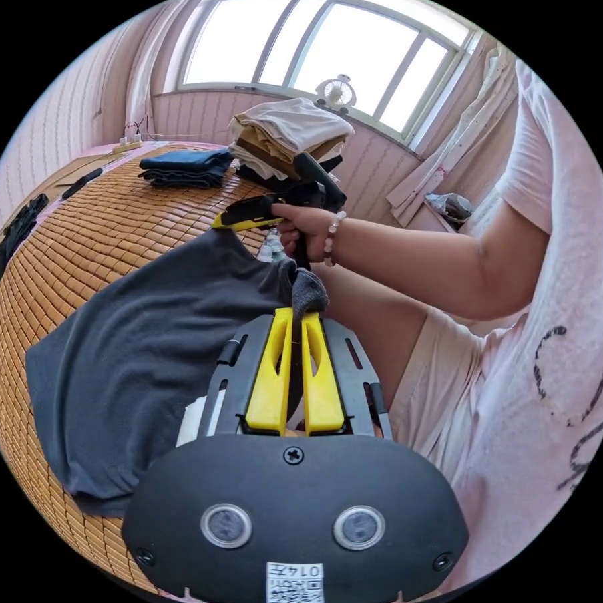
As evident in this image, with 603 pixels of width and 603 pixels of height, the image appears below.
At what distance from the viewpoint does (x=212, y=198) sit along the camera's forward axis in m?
0.427

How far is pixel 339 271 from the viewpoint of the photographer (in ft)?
0.939

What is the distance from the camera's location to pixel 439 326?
213mm

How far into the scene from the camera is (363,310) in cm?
24.6

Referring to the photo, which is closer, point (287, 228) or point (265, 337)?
point (265, 337)

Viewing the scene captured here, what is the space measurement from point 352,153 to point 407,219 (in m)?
0.649

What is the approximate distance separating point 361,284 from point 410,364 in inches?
5.12

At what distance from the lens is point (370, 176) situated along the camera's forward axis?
3.973 feet

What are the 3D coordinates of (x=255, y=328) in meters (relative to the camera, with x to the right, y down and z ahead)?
(-0.025, 0.014, 0.099)

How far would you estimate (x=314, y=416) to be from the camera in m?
0.060

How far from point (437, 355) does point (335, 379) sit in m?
0.203

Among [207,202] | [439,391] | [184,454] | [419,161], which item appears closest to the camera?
[184,454]

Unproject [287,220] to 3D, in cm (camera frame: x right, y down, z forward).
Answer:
(-2.0, -11.5, 25.3)

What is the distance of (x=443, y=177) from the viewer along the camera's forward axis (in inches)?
34.70

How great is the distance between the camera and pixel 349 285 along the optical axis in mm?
269

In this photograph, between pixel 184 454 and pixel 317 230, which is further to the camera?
pixel 317 230

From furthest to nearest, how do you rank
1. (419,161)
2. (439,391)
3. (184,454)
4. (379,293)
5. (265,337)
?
1. (419,161)
2. (379,293)
3. (439,391)
4. (265,337)
5. (184,454)

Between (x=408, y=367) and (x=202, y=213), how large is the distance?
0.496 m

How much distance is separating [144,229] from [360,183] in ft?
4.896

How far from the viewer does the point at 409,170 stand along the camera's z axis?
1.064m

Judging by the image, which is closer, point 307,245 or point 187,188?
point 307,245

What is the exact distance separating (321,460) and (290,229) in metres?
0.262

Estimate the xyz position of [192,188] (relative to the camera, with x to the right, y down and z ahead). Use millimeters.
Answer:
(-314, -331, 433)
